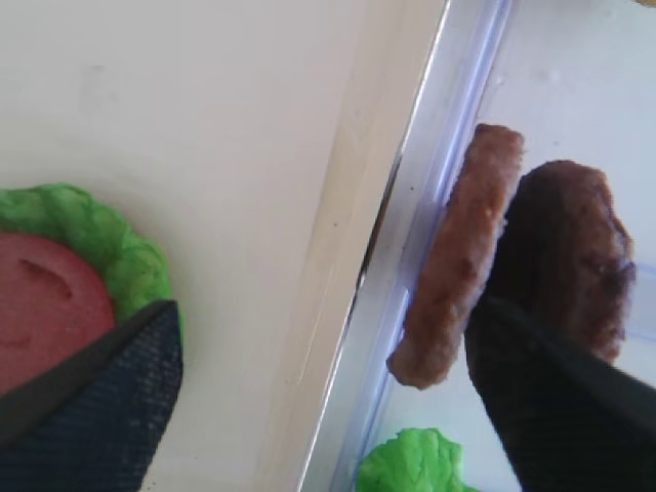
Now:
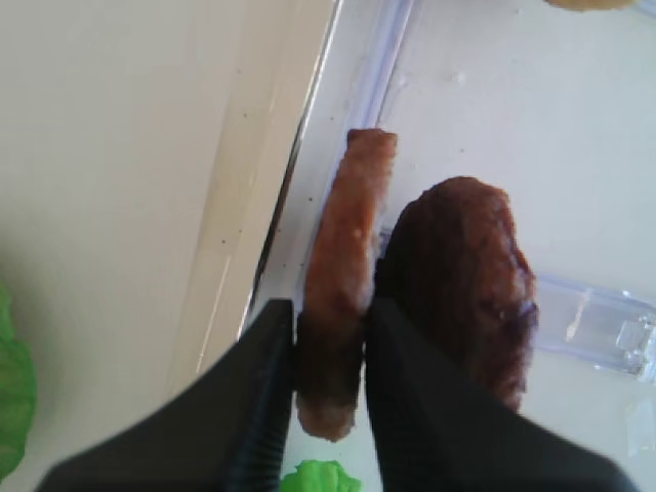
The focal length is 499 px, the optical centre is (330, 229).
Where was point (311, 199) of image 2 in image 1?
[412, 188]
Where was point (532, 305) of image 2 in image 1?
[630, 263]
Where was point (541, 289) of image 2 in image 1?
[636, 276]
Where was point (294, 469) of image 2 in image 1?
[395, 436]
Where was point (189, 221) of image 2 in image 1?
[308, 206]
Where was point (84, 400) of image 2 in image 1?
[218, 358]
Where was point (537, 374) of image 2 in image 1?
[631, 359]
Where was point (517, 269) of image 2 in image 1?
[615, 231]
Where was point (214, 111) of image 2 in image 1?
[332, 111]
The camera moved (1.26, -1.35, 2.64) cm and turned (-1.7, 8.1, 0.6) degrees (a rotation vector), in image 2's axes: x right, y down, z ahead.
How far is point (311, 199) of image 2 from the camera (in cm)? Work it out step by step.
In image 1: (412, 188)
Lens distortion: small
Corrected for the turn = (412, 188) rotated by (1.7, -8.1, -0.6) degrees = (340, 173)
Parallax in x = 340 − 311 = 29 px
Pixels from centre = 340 − 330 = 10 px
Depth = (focal length × move right − pixels from centre × move ahead) ÷ parallax = (499 × 1.26 − 10 × 2.64) ÷ 29 = (628.74 − 26.4) ÷ 29 = 602.34 ÷ 29 = 20.8 cm
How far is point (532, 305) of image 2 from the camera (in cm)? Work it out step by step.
In image 1: (630, 263)
Lens distortion: small
Corrected for the turn = (630, 263) rotated by (1.7, -8.1, -0.6) degrees = (541, 244)
Parallax in y = 244 − 305 = -61 px
Pixels from centre = 244 − 229 = 15 px
Depth = (focal length × move down − pixels from centre × move ahead) ÷ parallax = (499 × (-1.35) − 15 × 2.64) ÷ (-61) = (-673.65 − 39.6) ÷ (-61) = -713.25 ÷ (-61) = 11.7 cm
